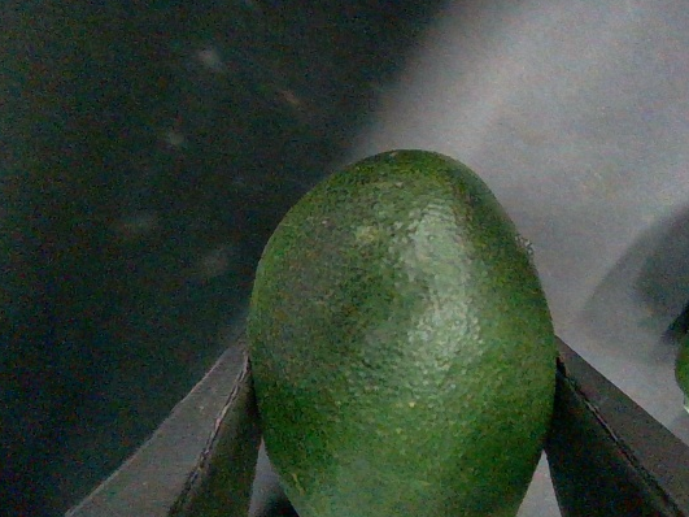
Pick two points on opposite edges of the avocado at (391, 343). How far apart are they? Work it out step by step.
Real span ≈ 5.0 cm
Endpoints: (248, 343), (554, 343)
Span in the image = 554 - 248 = 306 px
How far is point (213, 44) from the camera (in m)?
0.216
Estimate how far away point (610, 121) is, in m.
0.186
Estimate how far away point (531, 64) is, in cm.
19.0
